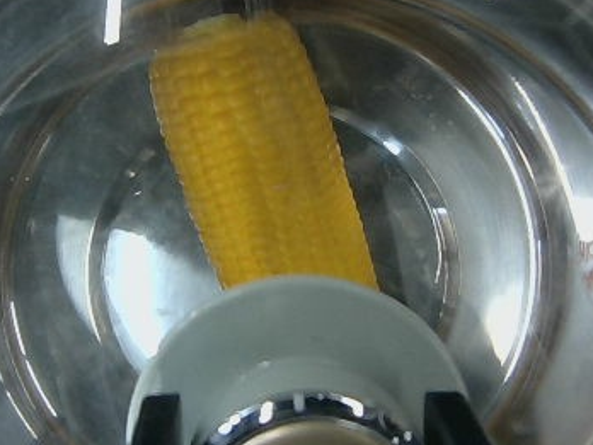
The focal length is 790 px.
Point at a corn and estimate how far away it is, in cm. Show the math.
Location: (256, 161)
Endpoints: (183, 188), (338, 140)
Size in the image = √((338 - 183)² + (188 - 140)²) = 162 px
Physical size ≈ 5.0 cm
Distance = focal length · physical size / size in the image = 790 · 5.0 / 162 = 24.4 cm
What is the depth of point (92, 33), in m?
0.205
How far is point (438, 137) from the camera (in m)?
0.280
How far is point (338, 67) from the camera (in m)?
0.271
